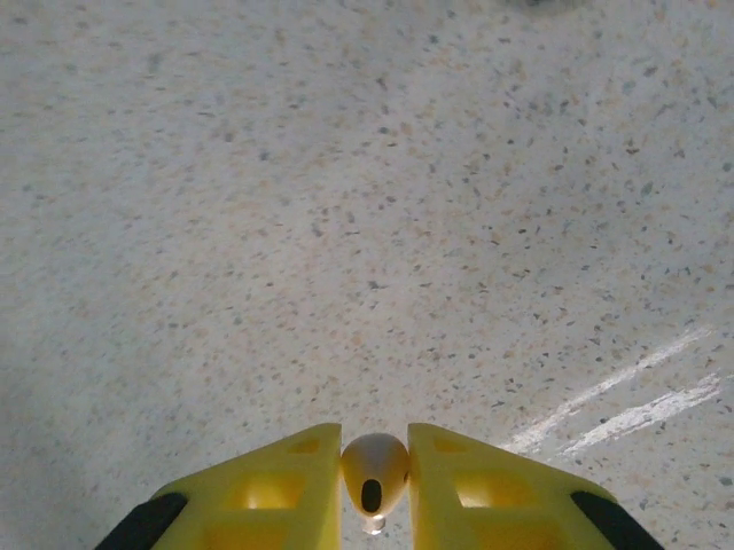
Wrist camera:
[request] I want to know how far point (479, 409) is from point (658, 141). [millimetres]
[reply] My estimate is 114mm.
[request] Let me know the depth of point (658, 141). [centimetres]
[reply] Roughly 13.3cm from the viewpoint.
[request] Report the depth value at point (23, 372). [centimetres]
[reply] 28.3cm, roughly.
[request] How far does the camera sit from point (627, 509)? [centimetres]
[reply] 17.2cm.
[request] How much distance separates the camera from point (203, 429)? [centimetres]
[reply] Somewhere near 24.1cm.
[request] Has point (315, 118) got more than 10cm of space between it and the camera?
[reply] Yep
